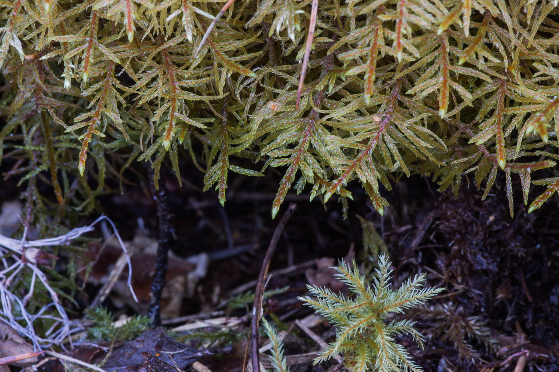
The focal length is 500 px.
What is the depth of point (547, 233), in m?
0.087
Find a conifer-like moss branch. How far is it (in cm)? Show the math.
Location: (369, 318)
Edge pixels: (371, 370), (379, 257)
Size in pixels = sqrt((379 - 371)^2 + (370 - 257)^2) = 113 px
Real size ≈ 1.6 cm
Distance from the camera = focal length * real size / size in pixels = 500 * 1.6 / 113 = 7.1 cm
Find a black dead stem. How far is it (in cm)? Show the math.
Location: (161, 248)
Edge pixels: (152, 168), (157, 326)
Size in pixels = sqrt((157 - 152)^2 + (326 - 168)^2) = 158 px
Real size ≈ 2.9 cm
Distance from the camera = focal length * real size / size in pixels = 500 * 2.9 / 158 = 9.2 cm
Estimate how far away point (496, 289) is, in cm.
8.8
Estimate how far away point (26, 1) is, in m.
0.070
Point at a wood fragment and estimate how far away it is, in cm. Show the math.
Location: (314, 337)
Edge pixels: (296, 320), (340, 359)
Size in pixels = sqrt((340 - 296)^2 + (359 - 320)^2) = 59 px
Real size ≈ 1.0 cm
Distance from the camera = focal length * real size / size in pixels = 500 * 1.0 / 59 = 8.5 cm
